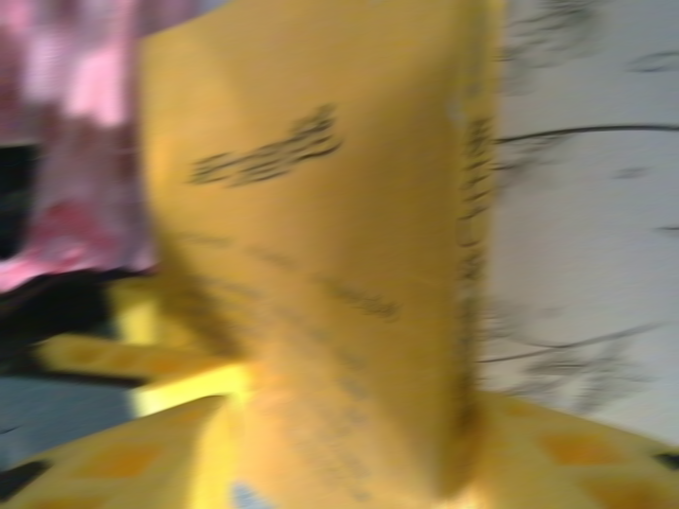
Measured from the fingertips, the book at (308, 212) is six centimetres away.
